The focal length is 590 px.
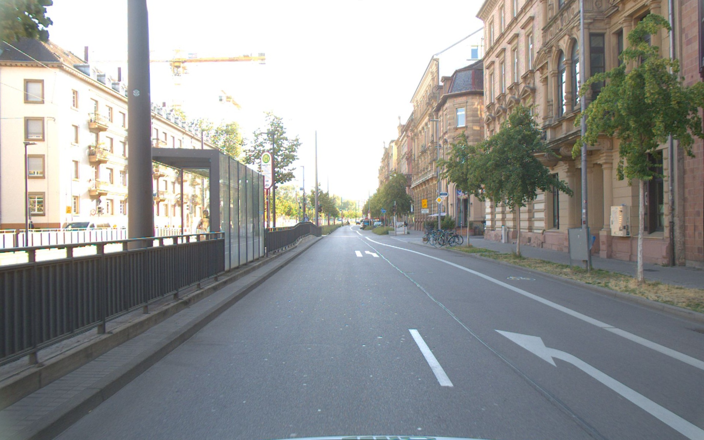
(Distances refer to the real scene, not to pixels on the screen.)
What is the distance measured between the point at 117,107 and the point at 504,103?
45717mm

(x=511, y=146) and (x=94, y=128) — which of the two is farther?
(x=94, y=128)

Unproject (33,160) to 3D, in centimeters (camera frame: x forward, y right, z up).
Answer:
(5256, -2883, 472)

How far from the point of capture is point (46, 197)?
52.0 m

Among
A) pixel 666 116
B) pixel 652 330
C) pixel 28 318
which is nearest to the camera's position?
pixel 28 318

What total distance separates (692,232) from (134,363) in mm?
16701

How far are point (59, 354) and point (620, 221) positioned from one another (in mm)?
19546

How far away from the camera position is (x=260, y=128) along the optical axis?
25.9 metres

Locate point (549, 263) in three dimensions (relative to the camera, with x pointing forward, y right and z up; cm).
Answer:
(2082, 674, -159)

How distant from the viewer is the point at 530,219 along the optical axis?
3327 cm

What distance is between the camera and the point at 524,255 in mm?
25656

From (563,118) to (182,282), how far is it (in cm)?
1876

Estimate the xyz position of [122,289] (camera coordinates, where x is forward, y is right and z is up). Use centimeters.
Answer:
(697, -277, -82)

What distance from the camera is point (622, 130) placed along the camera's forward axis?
560 inches

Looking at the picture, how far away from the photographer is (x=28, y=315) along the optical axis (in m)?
4.91

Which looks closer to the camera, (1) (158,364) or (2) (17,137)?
(1) (158,364)

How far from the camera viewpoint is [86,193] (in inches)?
2276

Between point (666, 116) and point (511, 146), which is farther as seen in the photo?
point (511, 146)

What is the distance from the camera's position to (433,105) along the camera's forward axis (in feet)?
221

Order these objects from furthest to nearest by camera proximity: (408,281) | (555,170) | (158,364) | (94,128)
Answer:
1. (94,128)
2. (555,170)
3. (408,281)
4. (158,364)

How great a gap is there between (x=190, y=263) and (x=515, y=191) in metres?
15.2

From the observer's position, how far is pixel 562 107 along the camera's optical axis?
25.2m

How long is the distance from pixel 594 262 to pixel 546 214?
9759mm
